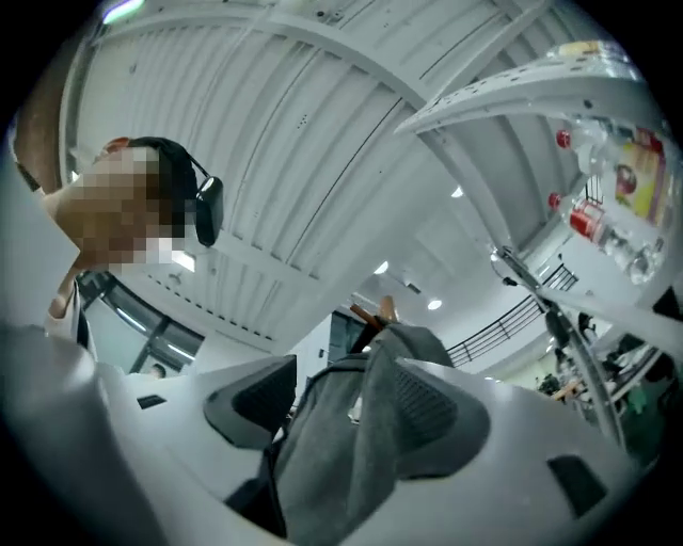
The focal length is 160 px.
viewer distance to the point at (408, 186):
5 feet
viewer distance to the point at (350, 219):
5 feet
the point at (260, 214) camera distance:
5 feet
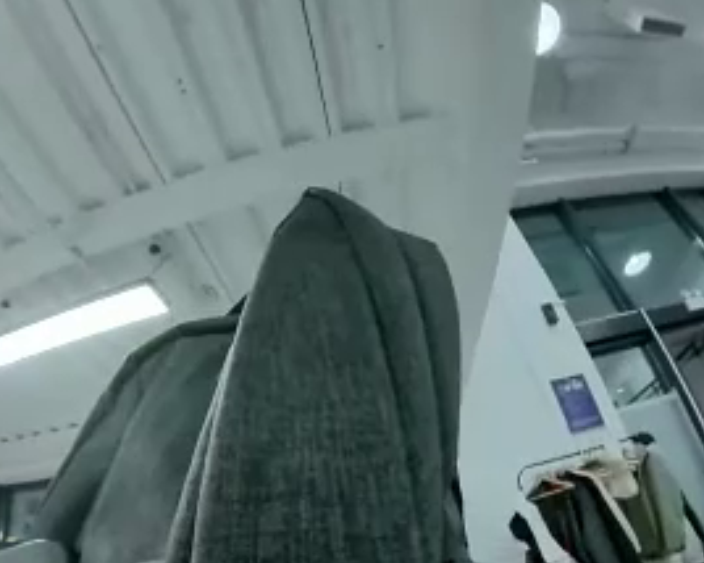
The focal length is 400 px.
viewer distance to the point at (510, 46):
5 feet
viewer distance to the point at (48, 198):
5 feet
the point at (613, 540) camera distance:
6 feet
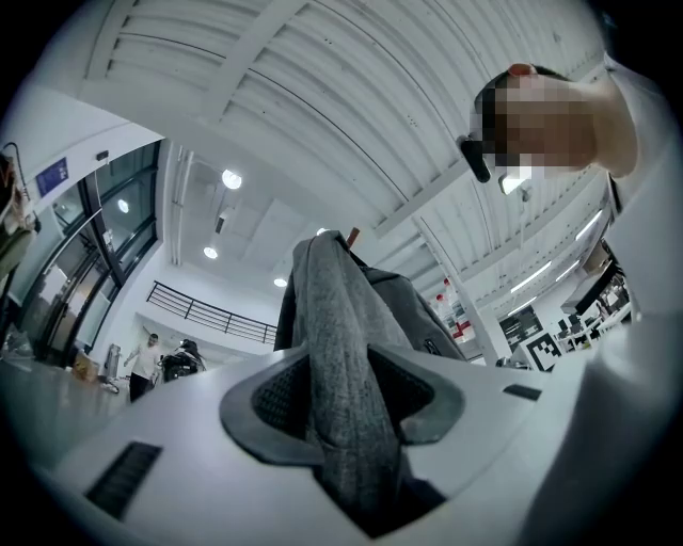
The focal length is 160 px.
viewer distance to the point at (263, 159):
4 feet
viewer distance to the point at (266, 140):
4 feet
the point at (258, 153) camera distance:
4 feet
